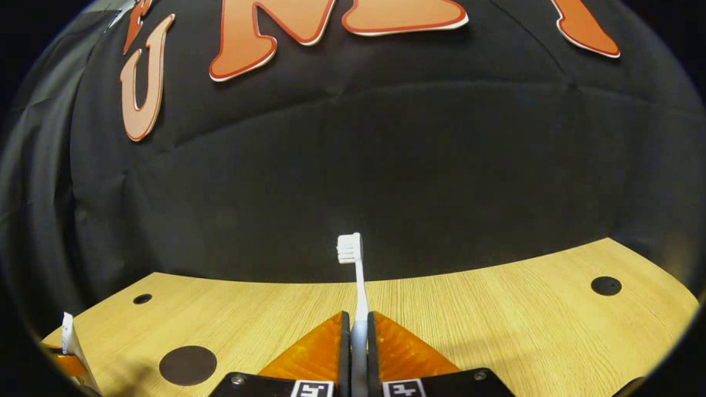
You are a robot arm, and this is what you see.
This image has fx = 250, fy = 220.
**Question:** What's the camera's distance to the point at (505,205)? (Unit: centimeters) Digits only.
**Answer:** 30.9

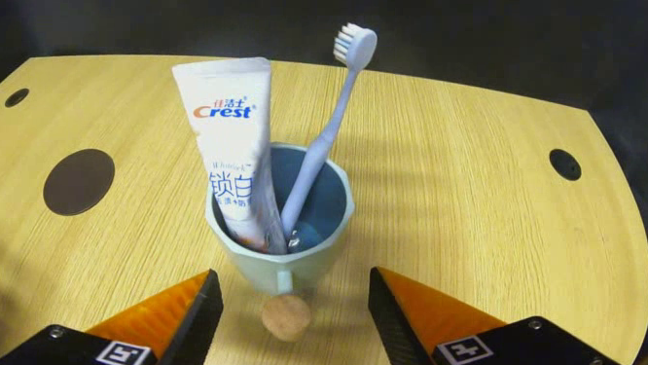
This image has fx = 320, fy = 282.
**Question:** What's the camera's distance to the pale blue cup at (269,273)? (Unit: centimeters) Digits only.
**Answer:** 15.8

